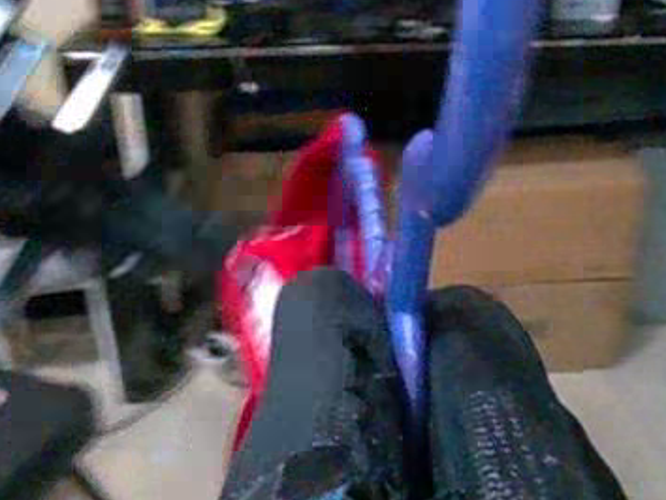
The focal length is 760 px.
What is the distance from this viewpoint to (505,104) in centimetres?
6.3

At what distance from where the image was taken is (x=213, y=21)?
127.7cm

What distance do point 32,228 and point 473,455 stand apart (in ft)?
0.923

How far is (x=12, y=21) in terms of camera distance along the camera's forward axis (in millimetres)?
272

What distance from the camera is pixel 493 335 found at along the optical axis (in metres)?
0.076

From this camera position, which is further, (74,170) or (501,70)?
(74,170)

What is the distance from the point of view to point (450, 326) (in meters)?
0.078

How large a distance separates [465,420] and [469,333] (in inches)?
0.47

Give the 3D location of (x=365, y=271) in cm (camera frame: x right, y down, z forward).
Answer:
(0.5, 0.3, 11.3)

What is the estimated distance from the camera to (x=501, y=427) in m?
0.065

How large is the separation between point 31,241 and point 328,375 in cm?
27.6

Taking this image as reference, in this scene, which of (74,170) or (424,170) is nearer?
(424,170)

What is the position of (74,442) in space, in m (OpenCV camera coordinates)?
(-0.299, 0.223, 0.875)

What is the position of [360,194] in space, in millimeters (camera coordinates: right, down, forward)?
(5, -9, 125)

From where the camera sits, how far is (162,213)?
316 mm

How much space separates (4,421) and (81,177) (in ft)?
2.243

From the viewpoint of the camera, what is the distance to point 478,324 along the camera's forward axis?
0.078 metres

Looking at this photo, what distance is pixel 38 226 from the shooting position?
1.012 feet

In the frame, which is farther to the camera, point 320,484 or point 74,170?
point 74,170

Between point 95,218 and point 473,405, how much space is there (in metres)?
0.269
